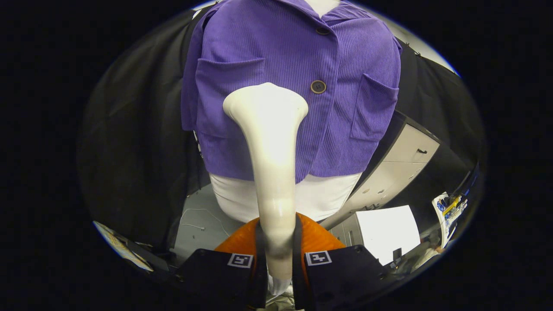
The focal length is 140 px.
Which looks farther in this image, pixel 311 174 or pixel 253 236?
pixel 311 174

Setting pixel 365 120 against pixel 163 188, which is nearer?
pixel 365 120

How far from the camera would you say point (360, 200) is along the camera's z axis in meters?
0.545

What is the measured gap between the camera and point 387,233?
47.9 centimetres

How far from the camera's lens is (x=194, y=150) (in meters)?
0.922

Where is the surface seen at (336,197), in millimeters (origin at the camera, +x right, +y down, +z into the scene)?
(145, 108, 335)

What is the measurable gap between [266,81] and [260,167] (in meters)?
0.143

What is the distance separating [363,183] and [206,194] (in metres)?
1.261

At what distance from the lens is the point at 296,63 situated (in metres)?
0.151

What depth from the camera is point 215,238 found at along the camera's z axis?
2.971 ft

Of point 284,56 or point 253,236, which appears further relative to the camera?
point 284,56

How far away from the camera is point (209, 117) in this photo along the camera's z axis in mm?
185

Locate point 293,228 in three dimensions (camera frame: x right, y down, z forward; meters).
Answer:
(0.012, 0.066, 0.108)

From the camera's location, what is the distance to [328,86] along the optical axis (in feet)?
0.549

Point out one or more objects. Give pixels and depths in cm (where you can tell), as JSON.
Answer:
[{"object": "chest pocket", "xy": [228, 81], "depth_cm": 15.6}, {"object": "grey cabinet", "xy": [402, 164]}, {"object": "thin cable", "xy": [202, 229]}, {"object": "purple ribbed shirt", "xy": [285, 56], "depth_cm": 14.3}, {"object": "white garment steamer", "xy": [271, 172], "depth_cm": 11.4}, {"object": "bright white panel", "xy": [388, 229], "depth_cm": 50.0}]

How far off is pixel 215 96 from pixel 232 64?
2.36 inches

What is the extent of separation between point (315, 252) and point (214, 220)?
1228mm

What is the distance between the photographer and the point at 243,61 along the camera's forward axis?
0.449ft
